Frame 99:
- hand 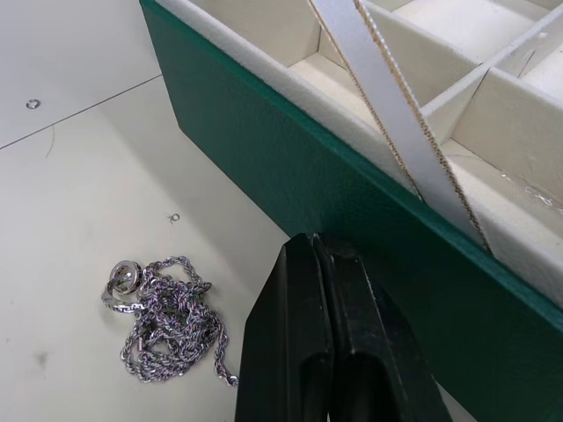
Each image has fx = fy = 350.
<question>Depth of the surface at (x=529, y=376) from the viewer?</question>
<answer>68 millimeters or so.</answer>
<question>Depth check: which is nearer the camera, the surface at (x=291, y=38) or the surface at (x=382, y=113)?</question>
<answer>The surface at (x=382, y=113) is closest.</answer>
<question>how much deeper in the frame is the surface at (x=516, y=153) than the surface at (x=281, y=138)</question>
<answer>41 millimeters.</answer>
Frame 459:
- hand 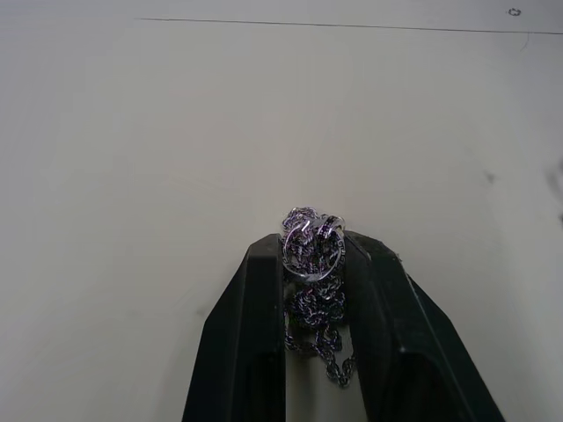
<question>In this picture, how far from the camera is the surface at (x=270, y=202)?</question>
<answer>115 millimeters, roughly.</answer>
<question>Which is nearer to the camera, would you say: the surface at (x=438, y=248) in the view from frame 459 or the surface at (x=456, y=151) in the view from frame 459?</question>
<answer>Closer: the surface at (x=438, y=248) in the view from frame 459</answer>
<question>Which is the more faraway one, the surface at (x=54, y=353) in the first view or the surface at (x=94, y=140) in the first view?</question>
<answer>The surface at (x=94, y=140) in the first view is more distant.</answer>
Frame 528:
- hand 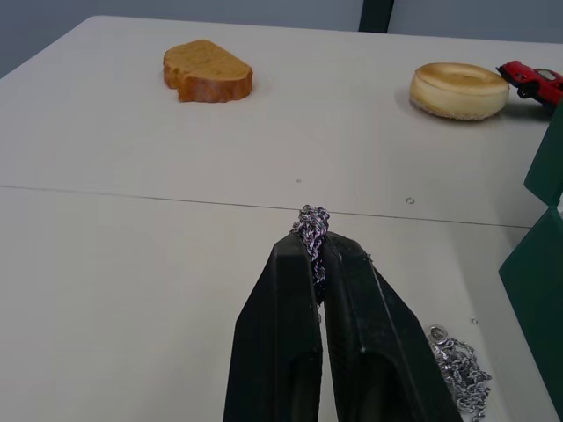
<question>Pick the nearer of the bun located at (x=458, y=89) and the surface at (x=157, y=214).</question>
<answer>The nearer one is the surface at (x=157, y=214).</answer>
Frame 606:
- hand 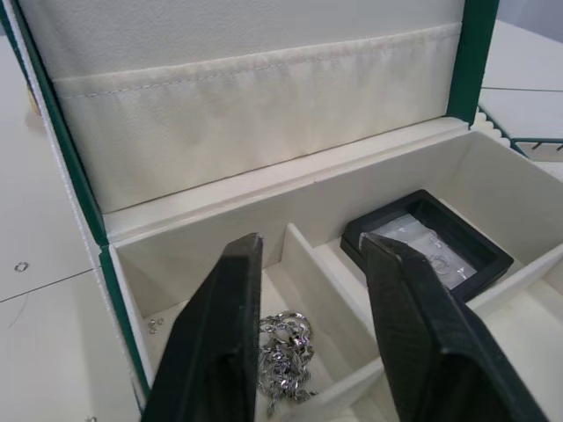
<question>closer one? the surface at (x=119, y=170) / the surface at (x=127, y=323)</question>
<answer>The closer one is the surface at (x=127, y=323).</answer>
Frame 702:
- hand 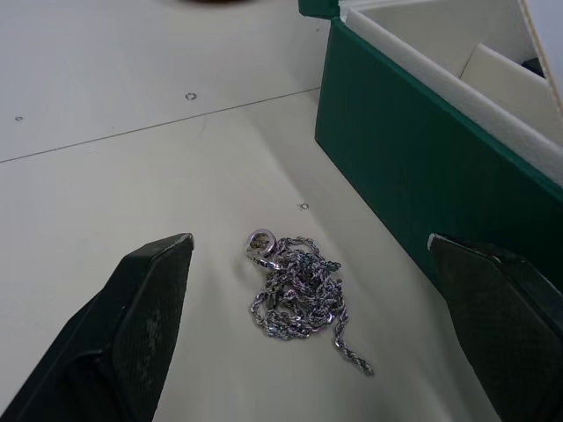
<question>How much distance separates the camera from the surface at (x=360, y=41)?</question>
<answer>Looks like 126 millimeters.</answer>
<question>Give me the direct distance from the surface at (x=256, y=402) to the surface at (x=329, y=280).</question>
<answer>My estimate is 44 millimeters.</answer>
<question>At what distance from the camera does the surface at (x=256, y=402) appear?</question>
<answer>Depth: 98 millimeters.</answer>
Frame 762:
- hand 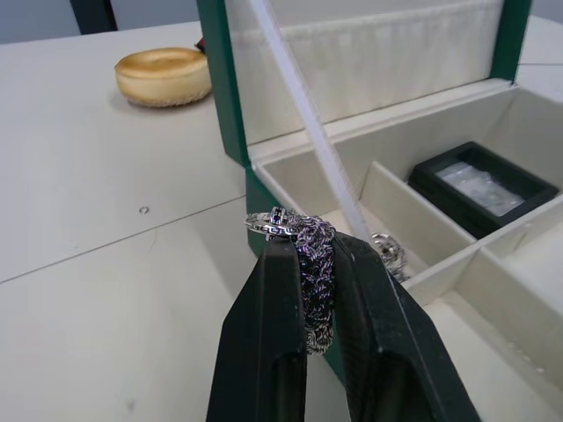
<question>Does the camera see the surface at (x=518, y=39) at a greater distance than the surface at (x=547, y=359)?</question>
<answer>yes</answer>
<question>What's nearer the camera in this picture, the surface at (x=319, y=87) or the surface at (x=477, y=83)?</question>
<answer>The surface at (x=319, y=87) is nearer the lens.</answer>
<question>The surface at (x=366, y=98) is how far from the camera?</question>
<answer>The depth is 213 millimeters.</answer>
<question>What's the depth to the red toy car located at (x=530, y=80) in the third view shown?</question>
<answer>325 millimeters or so.</answer>
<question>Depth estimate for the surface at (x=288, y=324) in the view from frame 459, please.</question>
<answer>I'd say 88 millimeters.</answer>
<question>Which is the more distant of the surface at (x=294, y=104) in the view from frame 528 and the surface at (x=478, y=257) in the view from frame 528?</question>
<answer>Probably the surface at (x=294, y=104) in the view from frame 528.</answer>
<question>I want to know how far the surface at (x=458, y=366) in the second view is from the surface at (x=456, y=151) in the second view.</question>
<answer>92 millimeters or so.</answer>
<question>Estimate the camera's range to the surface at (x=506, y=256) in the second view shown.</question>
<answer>It's roughly 105 millimeters from the lens.</answer>
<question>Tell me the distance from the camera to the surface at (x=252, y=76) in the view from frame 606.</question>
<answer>Estimated at 154 millimeters.</answer>
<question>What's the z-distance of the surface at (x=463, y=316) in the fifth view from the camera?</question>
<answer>83 millimeters from the camera.</answer>
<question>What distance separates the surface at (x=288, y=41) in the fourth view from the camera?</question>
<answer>Estimated at 155 millimeters.</answer>
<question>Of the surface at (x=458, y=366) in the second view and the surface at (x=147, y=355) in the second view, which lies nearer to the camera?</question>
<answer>It's the surface at (x=458, y=366) in the second view.</answer>
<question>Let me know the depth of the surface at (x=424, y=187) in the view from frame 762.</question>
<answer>Roughly 232 millimeters.</answer>
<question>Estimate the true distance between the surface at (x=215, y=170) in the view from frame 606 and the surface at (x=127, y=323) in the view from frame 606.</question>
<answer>Estimated: 77 millimeters.</answer>
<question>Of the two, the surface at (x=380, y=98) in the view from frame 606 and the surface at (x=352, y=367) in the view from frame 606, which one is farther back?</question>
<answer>The surface at (x=380, y=98) in the view from frame 606 is deeper.</answer>
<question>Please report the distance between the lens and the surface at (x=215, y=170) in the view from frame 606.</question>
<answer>Maybe 163 millimeters.</answer>
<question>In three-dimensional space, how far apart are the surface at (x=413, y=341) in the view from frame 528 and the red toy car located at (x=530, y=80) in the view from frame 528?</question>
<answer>Approximately 369 millimeters.</answer>
